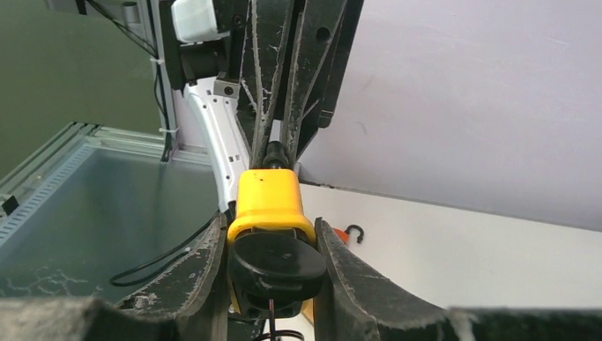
The distance between the camera and point (x=116, y=211) comes out to 0.69 metres.
The picture puts point (x=48, y=27) at a depth of 1.41 metres.
The range from the camera to point (x=280, y=41) is 0.19 metres.
